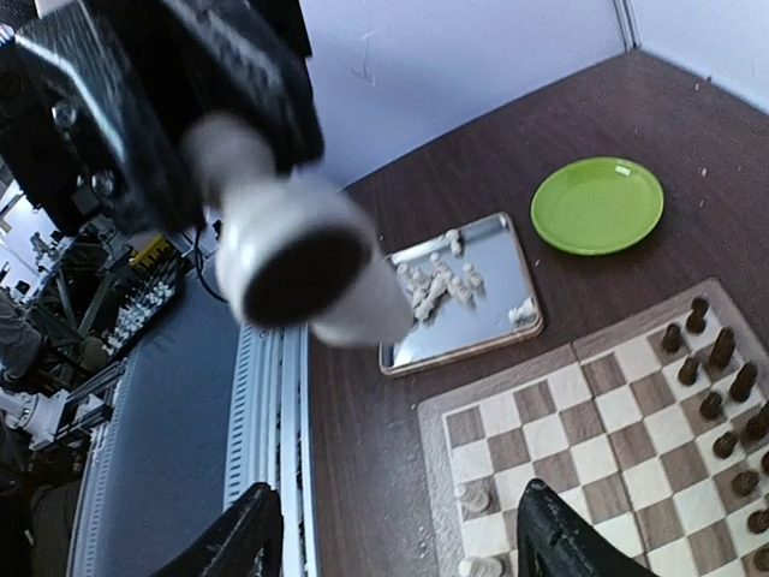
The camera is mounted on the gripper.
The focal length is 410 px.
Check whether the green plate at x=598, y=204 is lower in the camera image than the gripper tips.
No.
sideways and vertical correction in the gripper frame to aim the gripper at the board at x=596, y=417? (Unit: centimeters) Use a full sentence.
The in-plane displacement from the gripper axis to the board at x=596, y=417 amounts to 14.8 centimeters to the right and 10.7 centimeters down.
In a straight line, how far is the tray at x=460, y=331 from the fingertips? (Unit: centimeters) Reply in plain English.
Straight-line range from the fingertips to the tray at x=460, y=331: 32.1 centimeters.
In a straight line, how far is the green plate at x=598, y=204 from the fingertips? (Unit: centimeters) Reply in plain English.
Straight-line range from the fingertips to the green plate: 41.5 centimeters.
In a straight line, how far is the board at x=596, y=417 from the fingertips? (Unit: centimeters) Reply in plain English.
Straight-line range from the fingertips to the board at x=596, y=417: 23.0 centimeters.
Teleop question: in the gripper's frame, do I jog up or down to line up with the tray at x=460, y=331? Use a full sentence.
For pointing at the tray at x=460, y=331, the required vertical shift in the end effector's frame is down.
